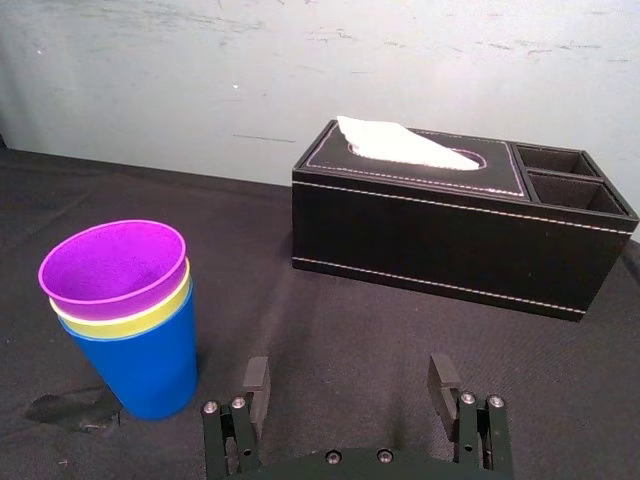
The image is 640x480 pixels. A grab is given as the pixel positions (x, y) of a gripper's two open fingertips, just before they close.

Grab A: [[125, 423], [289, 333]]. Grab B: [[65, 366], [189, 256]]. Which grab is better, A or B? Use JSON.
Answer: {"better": "B", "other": "misses"}

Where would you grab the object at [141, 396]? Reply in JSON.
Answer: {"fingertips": [[35, 332], [211, 275]]}

